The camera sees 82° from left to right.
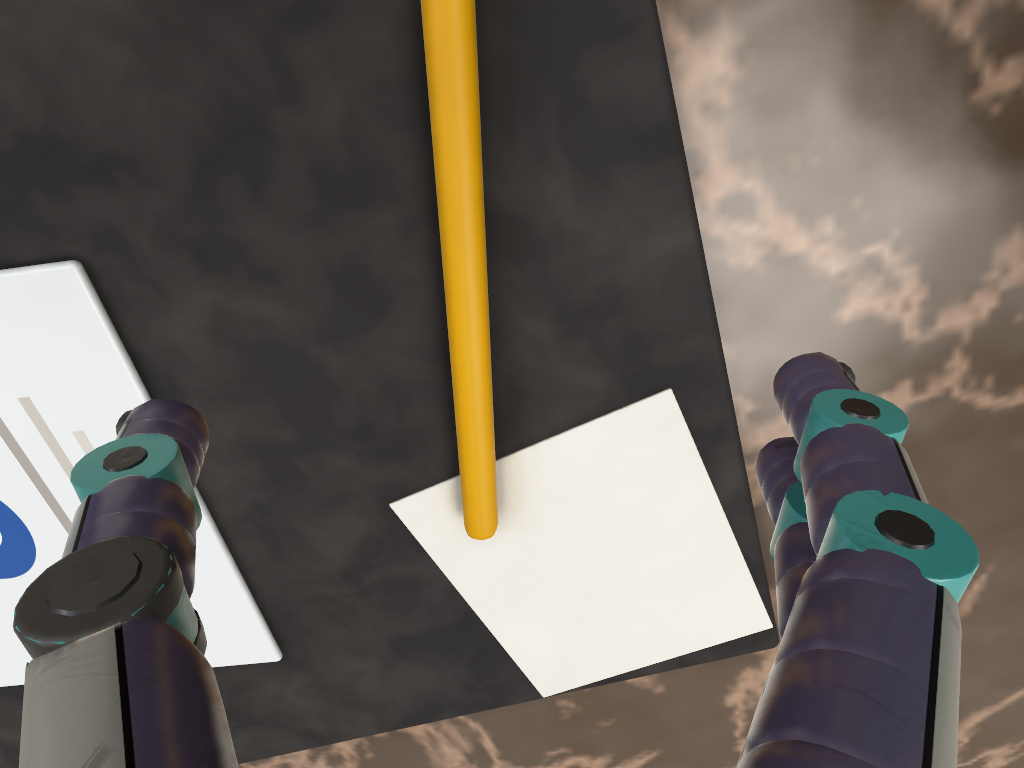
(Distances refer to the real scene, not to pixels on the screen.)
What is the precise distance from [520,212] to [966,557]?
0.232 meters

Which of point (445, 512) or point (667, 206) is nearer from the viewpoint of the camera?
point (667, 206)

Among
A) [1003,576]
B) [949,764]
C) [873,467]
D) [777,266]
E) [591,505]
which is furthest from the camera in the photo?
[1003,576]

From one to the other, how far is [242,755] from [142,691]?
550 millimetres

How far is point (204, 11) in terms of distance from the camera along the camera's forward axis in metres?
0.230

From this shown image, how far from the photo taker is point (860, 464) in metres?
0.080

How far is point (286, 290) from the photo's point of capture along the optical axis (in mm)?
288

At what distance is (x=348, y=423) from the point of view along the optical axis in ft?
1.075

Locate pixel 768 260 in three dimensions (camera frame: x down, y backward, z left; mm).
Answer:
(-62, -296, -129)

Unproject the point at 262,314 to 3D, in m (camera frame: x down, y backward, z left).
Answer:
(-0.035, -0.295, 0.125)

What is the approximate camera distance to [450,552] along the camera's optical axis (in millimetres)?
375

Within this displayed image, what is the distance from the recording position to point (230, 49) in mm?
237

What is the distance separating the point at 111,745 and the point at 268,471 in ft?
1.011

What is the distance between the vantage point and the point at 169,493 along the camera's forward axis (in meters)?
0.092

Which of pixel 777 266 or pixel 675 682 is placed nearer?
pixel 777 266

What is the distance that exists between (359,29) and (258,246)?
4.16 inches

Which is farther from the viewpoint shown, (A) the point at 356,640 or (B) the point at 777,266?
(A) the point at 356,640

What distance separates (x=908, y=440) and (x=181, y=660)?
398 millimetres

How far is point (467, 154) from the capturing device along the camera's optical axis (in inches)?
9.33

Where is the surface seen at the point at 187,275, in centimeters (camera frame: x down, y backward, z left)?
(-5.3, -28.4, 15.7)

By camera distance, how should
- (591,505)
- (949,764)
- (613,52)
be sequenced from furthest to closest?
1. (591,505)
2. (613,52)
3. (949,764)

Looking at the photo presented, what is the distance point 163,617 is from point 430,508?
11.34 inches

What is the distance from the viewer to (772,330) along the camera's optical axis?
316mm
